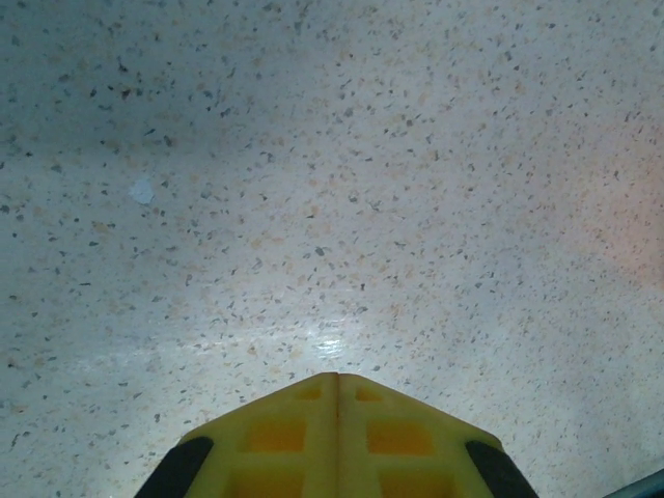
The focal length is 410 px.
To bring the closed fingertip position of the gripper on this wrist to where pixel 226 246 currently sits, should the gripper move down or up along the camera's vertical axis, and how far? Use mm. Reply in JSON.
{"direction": "up", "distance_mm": 35}

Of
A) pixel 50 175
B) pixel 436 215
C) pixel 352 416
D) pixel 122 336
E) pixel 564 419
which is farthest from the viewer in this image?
pixel 564 419

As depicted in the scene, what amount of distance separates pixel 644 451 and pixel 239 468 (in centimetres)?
46.1

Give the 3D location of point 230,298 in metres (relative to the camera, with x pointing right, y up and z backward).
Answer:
(-0.041, -0.020, -0.164)

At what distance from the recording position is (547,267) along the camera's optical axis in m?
0.236

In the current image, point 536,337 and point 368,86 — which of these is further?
point 536,337

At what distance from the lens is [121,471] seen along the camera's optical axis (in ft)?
0.552

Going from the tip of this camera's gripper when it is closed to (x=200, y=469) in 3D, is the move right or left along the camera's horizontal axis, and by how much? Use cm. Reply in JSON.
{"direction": "left", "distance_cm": 1.9}

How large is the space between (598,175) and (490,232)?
0.266 feet

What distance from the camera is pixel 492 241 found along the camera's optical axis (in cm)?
21.3

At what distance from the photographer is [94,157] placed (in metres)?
0.131

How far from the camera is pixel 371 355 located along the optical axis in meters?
0.203

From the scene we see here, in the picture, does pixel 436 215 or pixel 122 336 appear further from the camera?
pixel 436 215

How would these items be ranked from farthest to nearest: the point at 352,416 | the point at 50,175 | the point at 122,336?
the point at 122,336 → the point at 50,175 → the point at 352,416

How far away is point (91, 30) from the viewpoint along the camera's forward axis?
0.121 meters

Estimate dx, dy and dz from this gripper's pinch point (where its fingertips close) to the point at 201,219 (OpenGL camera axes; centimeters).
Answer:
(-5.0, 4.5, -5.8)

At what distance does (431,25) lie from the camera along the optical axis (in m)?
0.163

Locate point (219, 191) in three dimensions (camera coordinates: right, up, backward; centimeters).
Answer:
(-4.2, 2.1, -15.0)

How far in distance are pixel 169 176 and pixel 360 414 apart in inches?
4.31

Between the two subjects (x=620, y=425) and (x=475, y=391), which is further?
(x=620, y=425)

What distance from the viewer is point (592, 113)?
21.4 centimetres

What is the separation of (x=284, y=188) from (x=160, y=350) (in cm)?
8.1

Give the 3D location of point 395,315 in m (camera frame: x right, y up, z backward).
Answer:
(0.032, -0.034, -0.202)

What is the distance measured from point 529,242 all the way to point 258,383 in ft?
0.533

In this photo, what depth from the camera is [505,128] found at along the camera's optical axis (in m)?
0.194

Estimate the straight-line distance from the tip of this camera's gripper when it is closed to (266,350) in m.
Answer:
0.091

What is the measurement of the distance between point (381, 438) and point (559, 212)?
0.204 meters
